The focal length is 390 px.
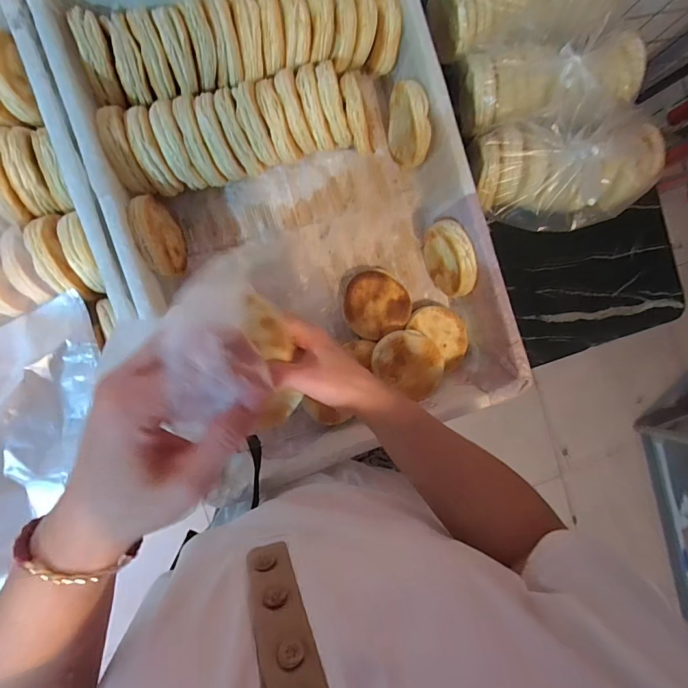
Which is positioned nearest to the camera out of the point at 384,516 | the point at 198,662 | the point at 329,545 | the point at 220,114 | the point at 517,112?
the point at 198,662

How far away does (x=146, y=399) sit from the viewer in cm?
16.7

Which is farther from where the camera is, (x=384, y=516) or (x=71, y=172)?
(x=71, y=172)

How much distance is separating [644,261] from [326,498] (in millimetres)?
629

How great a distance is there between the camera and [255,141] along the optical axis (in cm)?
45.9

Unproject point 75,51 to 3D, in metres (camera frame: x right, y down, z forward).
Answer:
(-0.288, -0.314, 0.418)

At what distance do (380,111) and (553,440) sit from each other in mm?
1352

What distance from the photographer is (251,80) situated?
18.58 inches

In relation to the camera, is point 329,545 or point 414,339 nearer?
point 329,545

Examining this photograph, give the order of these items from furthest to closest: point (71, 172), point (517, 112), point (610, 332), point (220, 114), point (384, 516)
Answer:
1. point (610, 332)
2. point (517, 112)
3. point (220, 114)
4. point (71, 172)
5. point (384, 516)

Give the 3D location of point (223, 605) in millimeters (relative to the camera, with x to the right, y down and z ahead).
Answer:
(-69, 149, 222)

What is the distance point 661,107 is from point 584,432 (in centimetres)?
109.0

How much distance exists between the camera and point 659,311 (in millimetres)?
638

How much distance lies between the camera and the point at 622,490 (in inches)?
55.56

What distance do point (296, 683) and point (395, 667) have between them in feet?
0.15

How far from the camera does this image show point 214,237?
0.53 m

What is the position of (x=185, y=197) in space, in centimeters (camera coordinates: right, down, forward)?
(-20.8, -19.3, 51.1)

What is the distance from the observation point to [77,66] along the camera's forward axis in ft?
1.38

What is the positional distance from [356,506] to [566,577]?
16.3 centimetres

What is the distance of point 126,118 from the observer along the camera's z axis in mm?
432

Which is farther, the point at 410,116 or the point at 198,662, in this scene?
the point at 410,116

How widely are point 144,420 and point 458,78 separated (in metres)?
0.62

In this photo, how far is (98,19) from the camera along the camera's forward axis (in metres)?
0.42
